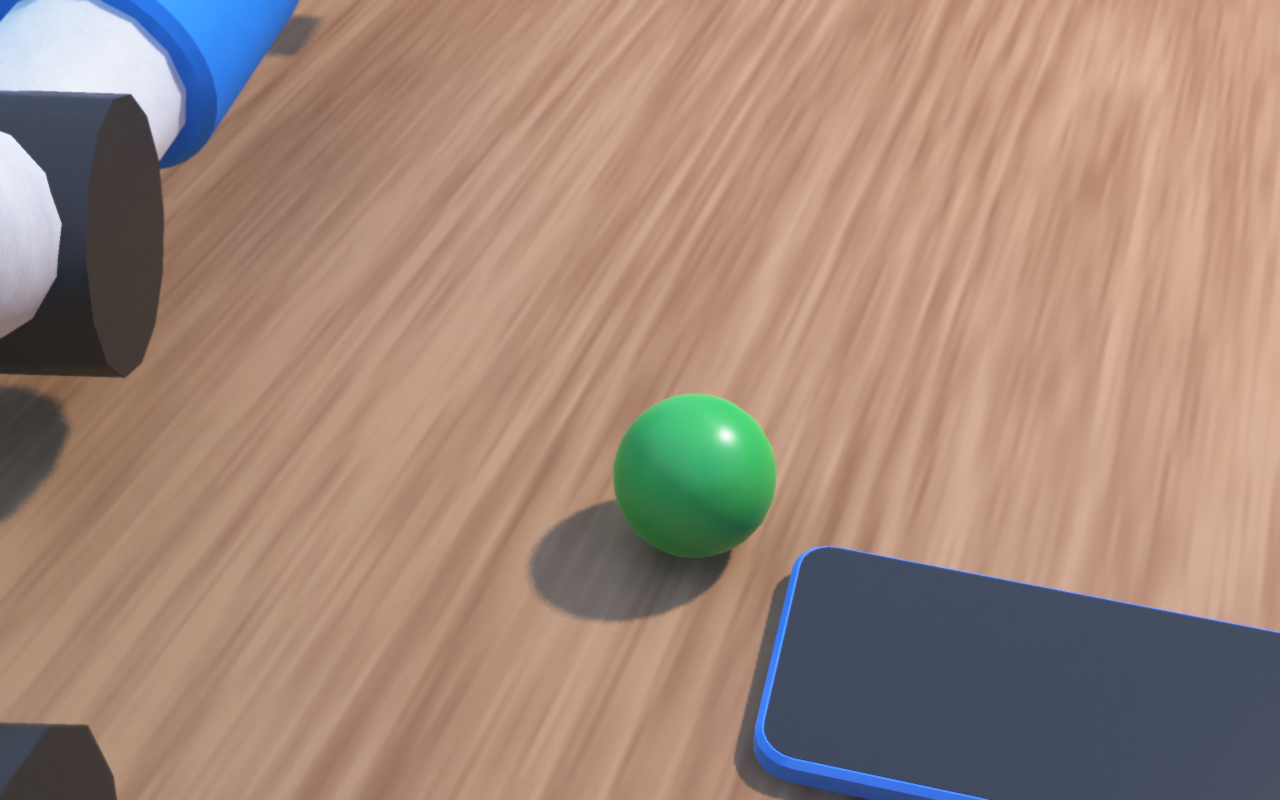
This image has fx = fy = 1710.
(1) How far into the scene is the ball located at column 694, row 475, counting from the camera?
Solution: 42.5 cm.
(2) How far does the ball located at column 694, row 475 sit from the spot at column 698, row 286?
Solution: 13.4 cm.
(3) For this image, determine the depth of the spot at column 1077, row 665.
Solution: 41.9 cm.
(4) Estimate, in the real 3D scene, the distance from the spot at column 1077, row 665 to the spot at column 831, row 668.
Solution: 6.1 cm.
